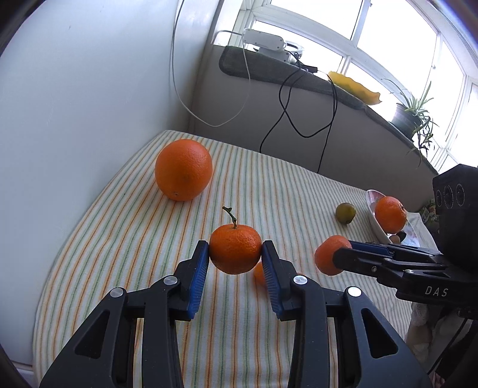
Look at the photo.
For the floral white plate at <372, 195> to get to the large orange at <183, 170>, it must be dragged across the image to the left.
With the floral white plate at <372, 195> as the reference, the striped cloth at <131, 239> lies to the left in the picture.
the on-screen vertical direction for getting the striped cloth at <131, 239> to the large orange at <183, 170> is up
the floral white plate at <372, 195> is the destination; in depth from the camera, the striped cloth at <131, 239> goes farther
Pushing the large orange at <183, 170> to the floral white plate at <372, 195> moves it, in depth from the camera, farther
